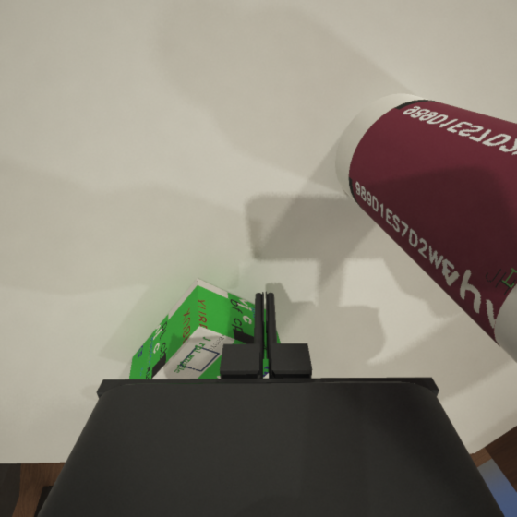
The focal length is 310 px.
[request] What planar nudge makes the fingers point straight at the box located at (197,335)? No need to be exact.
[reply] Left 0.03 meters; down 0.00 meters
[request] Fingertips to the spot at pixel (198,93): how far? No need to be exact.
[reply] 0.10 meters
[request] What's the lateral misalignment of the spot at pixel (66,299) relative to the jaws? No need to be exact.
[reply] Left 0.10 meters
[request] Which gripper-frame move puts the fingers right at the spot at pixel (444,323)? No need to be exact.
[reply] Right 0.14 meters; down 0.06 meters; forward 0.06 meters
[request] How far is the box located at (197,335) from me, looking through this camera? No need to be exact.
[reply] 0.14 meters
